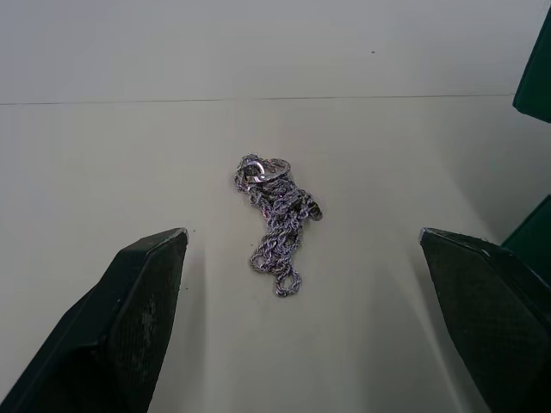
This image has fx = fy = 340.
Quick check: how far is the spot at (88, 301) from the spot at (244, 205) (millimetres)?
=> 81 millimetres
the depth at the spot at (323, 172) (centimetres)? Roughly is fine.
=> 15 centimetres
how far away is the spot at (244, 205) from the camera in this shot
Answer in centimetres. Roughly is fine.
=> 14 centimetres
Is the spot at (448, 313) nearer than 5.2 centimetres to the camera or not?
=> no
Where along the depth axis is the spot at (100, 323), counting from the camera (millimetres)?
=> 57 millimetres
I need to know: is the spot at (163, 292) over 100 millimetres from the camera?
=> no
